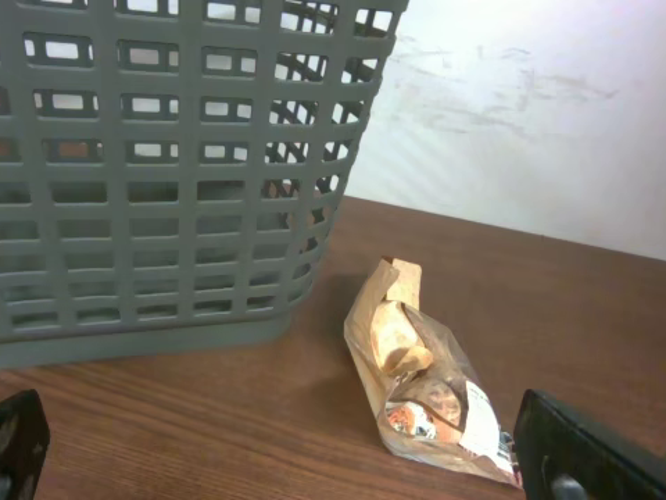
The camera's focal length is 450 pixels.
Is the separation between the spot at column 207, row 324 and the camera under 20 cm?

No

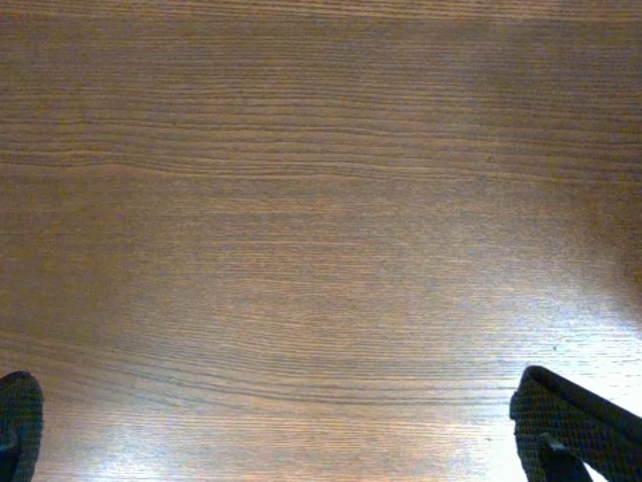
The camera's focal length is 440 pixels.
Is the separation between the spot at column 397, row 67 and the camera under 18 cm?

No

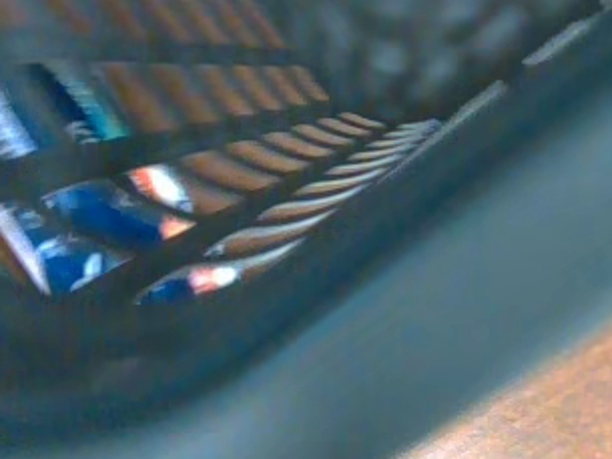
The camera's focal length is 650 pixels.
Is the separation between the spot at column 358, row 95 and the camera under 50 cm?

Yes

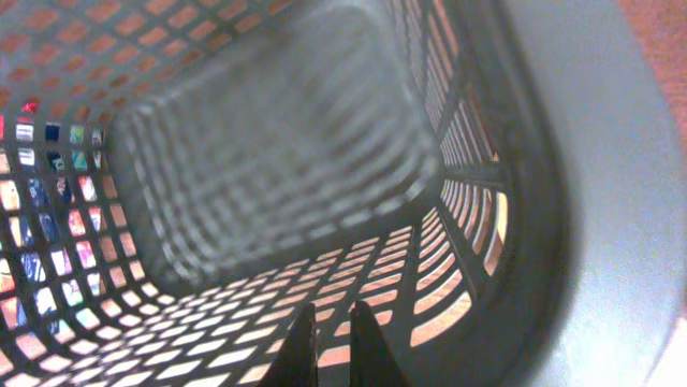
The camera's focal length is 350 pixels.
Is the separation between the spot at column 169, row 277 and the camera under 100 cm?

Yes

